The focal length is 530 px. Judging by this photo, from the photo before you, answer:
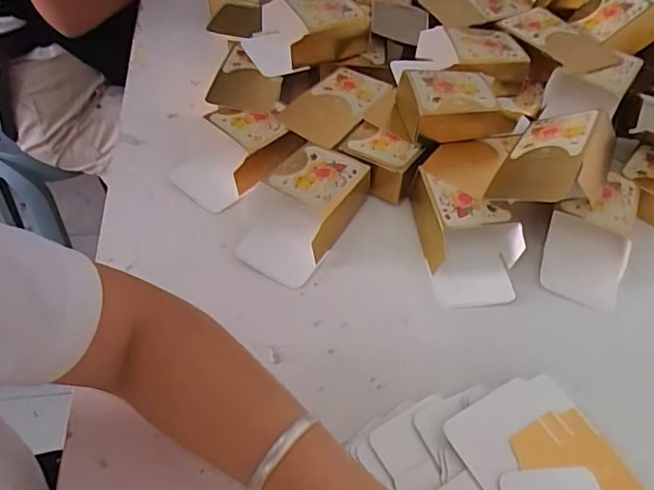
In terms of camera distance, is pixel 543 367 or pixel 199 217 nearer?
pixel 543 367

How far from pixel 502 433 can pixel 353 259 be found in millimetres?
197

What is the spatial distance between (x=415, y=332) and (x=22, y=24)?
719mm

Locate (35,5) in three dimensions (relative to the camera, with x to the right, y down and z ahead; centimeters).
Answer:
(-38.6, -31.8, 70.4)

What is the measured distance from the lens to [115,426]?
37.1 centimetres

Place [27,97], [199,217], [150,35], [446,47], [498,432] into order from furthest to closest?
[27,97]
[150,35]
[446,47]
[199,217]
[498,432]

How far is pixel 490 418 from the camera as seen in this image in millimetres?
376

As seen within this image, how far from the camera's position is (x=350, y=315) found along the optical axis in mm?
450

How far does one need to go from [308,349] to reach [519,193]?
22.5cm

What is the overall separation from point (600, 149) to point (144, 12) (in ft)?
2.026

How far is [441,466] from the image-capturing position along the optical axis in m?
0.358

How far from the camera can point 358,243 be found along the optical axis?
505 millimetres

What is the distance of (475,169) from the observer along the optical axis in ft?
1.767

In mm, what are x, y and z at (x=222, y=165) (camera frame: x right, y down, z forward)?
(-101, -77, 512)

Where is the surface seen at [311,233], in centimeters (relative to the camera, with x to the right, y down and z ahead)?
(-1.4, -1.0, 47.0)

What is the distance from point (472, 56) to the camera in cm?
58.4

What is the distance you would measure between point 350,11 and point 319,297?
34.6 cm

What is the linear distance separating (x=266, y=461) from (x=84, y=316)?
12.4cm

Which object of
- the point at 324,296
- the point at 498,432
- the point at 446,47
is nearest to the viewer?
the point at 498,432

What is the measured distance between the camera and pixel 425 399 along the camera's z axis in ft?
1.294

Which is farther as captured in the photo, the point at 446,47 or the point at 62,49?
the point at 62,49

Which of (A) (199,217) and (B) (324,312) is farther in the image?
(A) (199,217)

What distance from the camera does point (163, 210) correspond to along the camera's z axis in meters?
0.518
